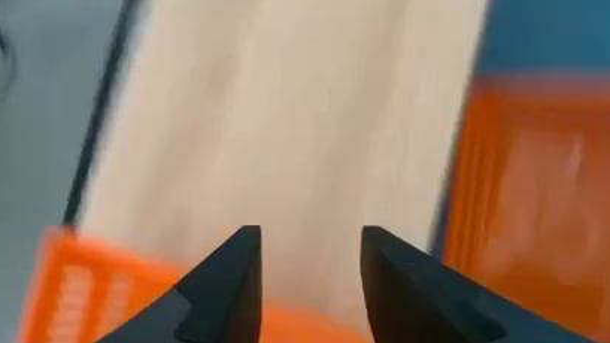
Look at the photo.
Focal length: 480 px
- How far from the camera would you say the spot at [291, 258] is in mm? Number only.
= 242
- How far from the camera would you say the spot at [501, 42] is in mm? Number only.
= 356
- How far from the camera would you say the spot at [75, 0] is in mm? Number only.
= 1831
